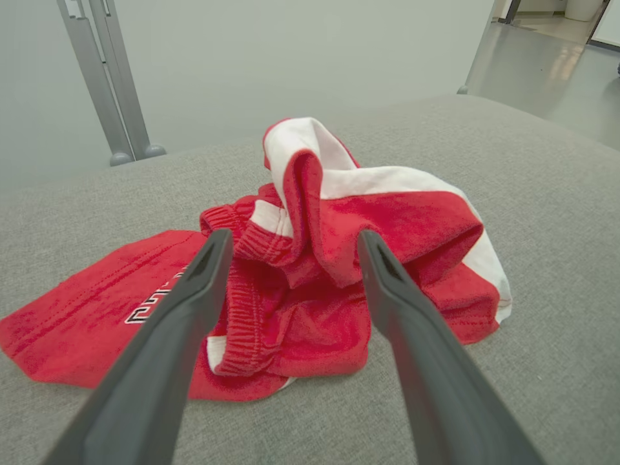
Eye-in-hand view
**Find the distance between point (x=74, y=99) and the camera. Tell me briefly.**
Looks like 19.0 in.

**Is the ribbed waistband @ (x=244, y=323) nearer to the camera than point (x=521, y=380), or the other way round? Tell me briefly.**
The ribbed waistband @ (x=244, y=323), by the look of it.

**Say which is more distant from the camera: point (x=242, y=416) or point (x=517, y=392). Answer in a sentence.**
It would be point (x=517, y=392).

